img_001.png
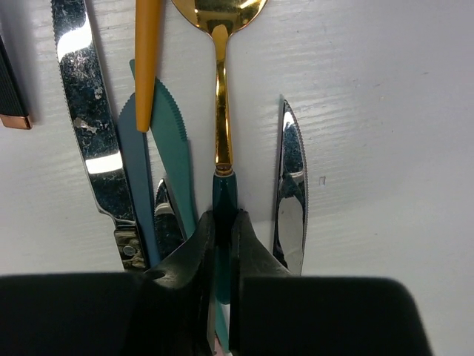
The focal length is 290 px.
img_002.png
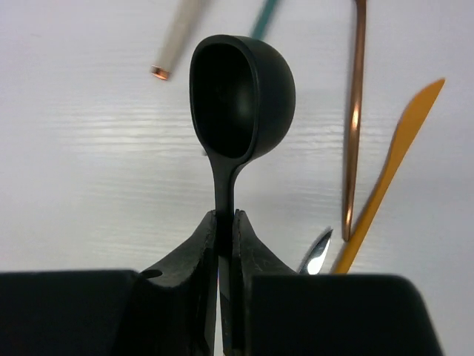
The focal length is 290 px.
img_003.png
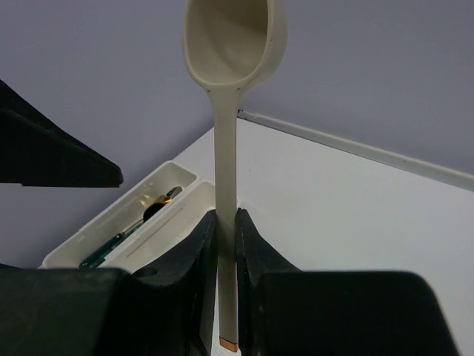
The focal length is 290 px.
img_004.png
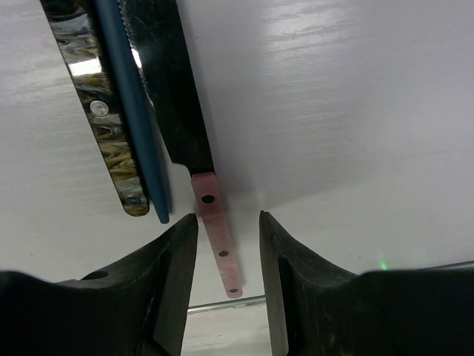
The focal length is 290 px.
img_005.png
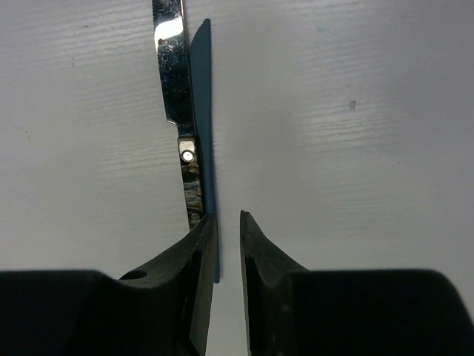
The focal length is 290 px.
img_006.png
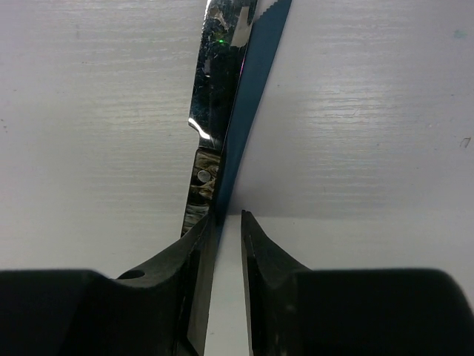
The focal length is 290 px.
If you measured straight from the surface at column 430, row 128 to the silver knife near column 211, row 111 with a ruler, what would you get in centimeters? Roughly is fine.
approximately 9 cm
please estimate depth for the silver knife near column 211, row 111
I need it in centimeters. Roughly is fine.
approximately 13 cm
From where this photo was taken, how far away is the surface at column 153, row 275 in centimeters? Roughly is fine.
approximately 7 cm
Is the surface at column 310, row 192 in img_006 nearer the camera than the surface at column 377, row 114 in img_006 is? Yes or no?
no
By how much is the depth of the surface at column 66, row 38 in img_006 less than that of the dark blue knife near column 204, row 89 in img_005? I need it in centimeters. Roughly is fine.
6 cm
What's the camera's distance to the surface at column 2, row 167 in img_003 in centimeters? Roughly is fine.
approximately 17 cm
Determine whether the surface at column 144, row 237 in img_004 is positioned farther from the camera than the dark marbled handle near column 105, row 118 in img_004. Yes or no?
yes
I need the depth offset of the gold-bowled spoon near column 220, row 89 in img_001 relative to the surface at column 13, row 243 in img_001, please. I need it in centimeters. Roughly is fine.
approximately -4 cm
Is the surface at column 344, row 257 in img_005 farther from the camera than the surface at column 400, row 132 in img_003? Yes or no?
no
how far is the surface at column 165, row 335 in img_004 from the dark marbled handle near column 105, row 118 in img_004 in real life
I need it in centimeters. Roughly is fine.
approximately 7 cm
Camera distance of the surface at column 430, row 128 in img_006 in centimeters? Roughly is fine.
approximately 12 cm
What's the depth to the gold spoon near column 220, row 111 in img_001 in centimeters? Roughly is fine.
approximately 12 cm
